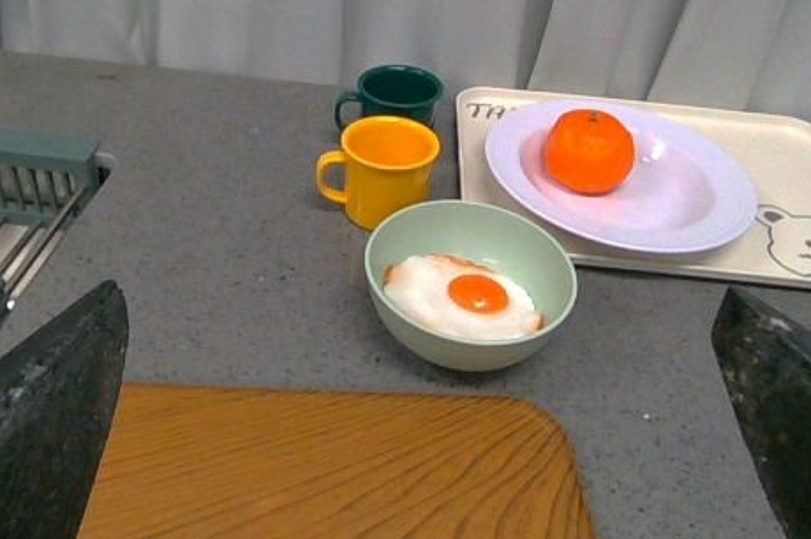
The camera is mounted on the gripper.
Input: If each half of the frame held a separate inventory, which half's inventory, right or left, would be missing the plate seen at (686, 199)?
1: right
2: left
Output: 2: left
Input: If a robot wrongly reported which side of the fried egg seen at (462, 300) the orange seen at (587, 150) is on, what did it report, left or right?
1: left
2: right
Output: 1: left
Input: If the image were rotated by two quarter turns, would the plate seen at (686, 199) sit on the right or left?
1: left
2: right
Output: 1: left
Input: If I drag the orange seen at (587, 150) straight toward the fried egg seen at (462, 300), which way does it move in the image, right or left?
1: right
2: left
Output: 2: left
